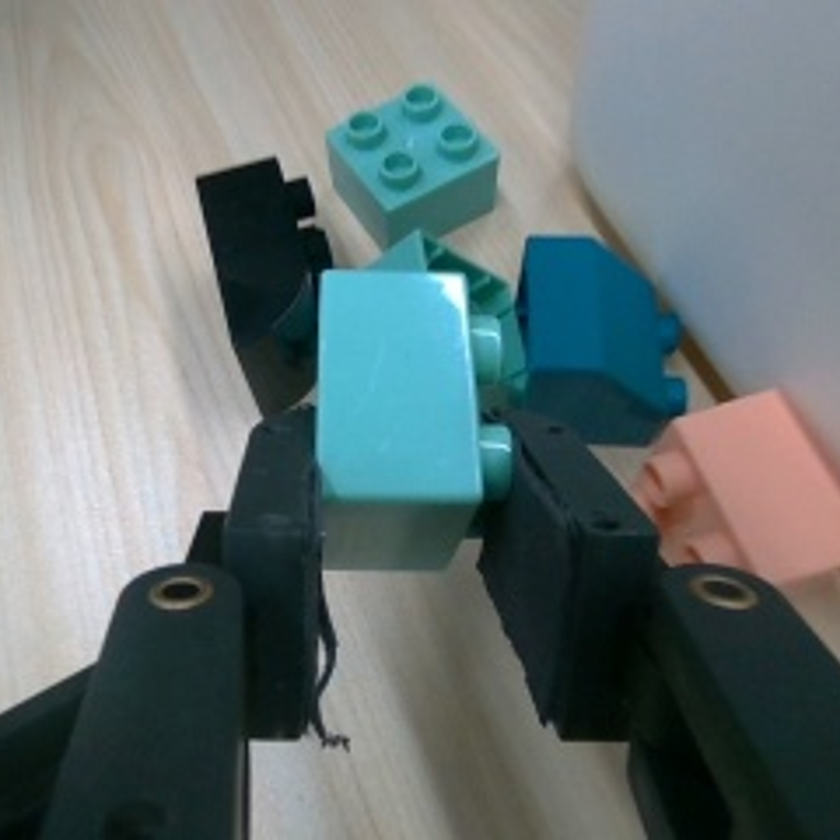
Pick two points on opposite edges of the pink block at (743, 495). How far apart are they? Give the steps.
True size ~ 3.1 cm
Opposite edges: (704, 411), (784, 582)
Apparent size = sqrt((784 - 704)**2 + (582 - 411)**2) = 189 px
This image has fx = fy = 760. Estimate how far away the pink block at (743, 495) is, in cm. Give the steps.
Distance from the camera = focal length * true size / apparent size = 760 * 3.1 / 189 = 12.5 cm
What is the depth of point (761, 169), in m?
0.121
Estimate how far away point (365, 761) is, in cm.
14.1
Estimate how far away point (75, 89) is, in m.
0.235
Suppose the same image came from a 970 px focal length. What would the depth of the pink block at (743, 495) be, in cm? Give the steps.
Distance from the camera = focal length * true size / apparent size = 970 * 3.1 / 189 = 15.9 cm
